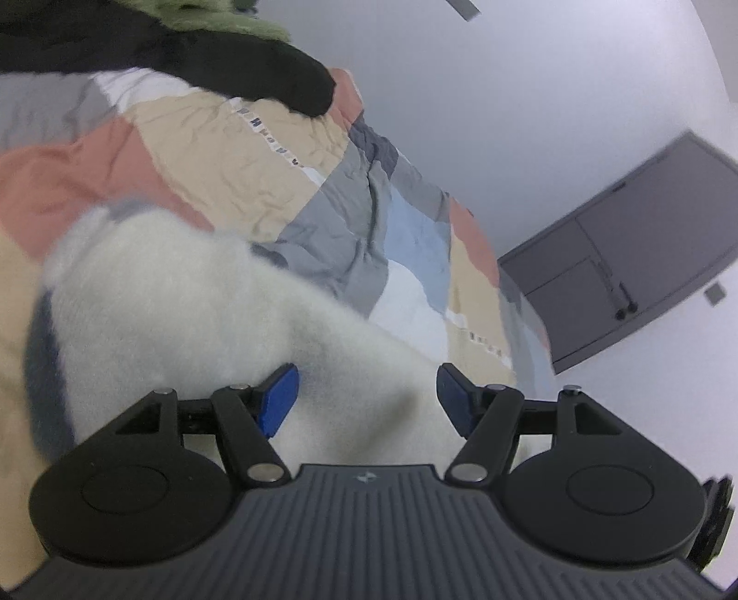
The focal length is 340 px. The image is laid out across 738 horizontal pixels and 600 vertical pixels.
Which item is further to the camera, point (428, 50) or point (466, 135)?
point (466, 135)

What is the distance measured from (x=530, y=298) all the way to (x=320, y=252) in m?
1.548

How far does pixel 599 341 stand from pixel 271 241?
4.527ft

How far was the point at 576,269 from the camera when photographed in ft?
5.027

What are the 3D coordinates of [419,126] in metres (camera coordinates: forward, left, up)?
(1.632, -0.254, 0.866)

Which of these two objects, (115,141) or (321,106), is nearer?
(115,141)

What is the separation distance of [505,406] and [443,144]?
1.820 m

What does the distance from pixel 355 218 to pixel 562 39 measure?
1672 mm

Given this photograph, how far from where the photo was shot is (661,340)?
95.1cm

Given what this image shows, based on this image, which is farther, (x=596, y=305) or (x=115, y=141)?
(x=596, y=305)

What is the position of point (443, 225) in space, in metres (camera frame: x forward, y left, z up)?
(0.738, -0.161, 0.148)

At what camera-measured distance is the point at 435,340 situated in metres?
0.508

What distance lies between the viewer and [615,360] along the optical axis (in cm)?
108.8

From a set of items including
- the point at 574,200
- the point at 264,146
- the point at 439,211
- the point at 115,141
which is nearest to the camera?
the point at 115,141

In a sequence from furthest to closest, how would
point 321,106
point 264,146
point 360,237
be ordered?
point 321,106 → point 360,237 → point 264,146

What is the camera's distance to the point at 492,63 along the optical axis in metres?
1.355

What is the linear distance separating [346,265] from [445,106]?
150.0cm

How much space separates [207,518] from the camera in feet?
0.144

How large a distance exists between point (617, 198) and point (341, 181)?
1.785 meters

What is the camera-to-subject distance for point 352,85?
0.726 meters

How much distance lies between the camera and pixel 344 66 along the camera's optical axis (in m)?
1.456

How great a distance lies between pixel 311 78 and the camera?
539 millimetres

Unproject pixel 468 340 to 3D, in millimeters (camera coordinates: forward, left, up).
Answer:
(603, -178, -86)
